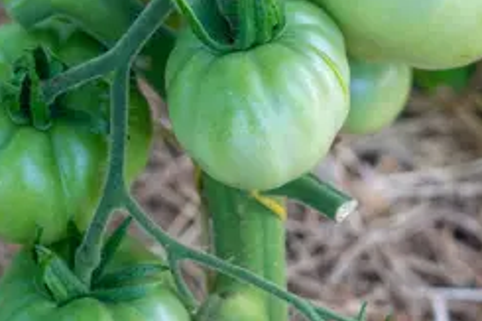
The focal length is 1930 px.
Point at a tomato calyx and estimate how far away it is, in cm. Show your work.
Position in the image: (101, 276)
Opposite edges: (38, 266), (162, 274)
Size in the image = √((162 − 38)² + (274 − 266)²) = 124 px
True size ≈ 4.0 cm
Distance = focal length × true size / size in the image = 1930 × 4.0 / 124 = 62.3 cm
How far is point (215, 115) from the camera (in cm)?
56.7
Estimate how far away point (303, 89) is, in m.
0.566
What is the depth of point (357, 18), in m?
0.594
